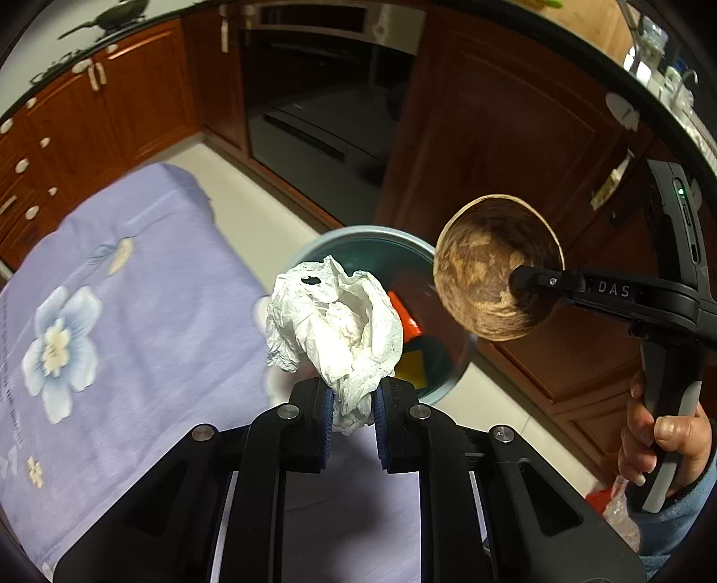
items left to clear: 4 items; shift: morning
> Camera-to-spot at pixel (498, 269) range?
Roughly 19.1 cm.
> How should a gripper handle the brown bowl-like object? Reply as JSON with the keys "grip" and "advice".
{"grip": "gentle but firm, on the rim or wall", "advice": "Keep it steady and avoid squeezing hard, in case it cracks."}
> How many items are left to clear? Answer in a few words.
4 items
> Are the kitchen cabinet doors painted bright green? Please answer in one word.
No
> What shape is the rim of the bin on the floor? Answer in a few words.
Round, like a circle
